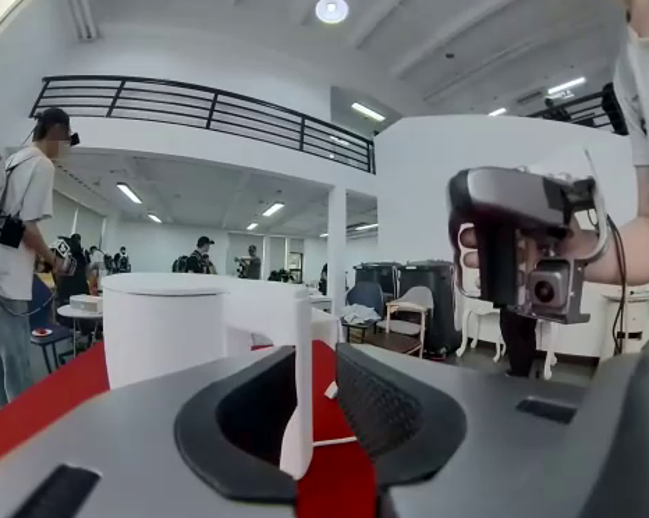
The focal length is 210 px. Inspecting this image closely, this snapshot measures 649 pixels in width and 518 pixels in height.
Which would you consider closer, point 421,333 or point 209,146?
point 421,333

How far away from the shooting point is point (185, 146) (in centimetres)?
251.0

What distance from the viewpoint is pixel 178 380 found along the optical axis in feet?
0.225

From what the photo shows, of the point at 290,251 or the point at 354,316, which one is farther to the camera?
the point at 290,251

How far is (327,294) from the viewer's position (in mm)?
3650

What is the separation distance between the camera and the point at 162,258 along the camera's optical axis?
4.934 m

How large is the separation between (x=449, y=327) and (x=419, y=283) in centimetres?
65.8

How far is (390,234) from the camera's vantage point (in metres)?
3.611

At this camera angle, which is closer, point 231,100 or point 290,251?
point 231,100

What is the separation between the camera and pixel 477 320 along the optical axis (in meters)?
2.278

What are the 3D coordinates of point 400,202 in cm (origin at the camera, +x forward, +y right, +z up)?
(348.6, 133.1, 98.1)

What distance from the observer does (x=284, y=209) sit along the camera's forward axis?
473.4 cm

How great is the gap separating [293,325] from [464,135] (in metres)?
3.760

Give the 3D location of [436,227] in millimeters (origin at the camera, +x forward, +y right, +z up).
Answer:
(2932, 1688, 462)

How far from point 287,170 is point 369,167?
6.254ft

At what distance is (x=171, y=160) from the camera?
2.621 meters

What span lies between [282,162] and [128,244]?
4.975 meters

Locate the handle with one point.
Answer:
(301, 376)
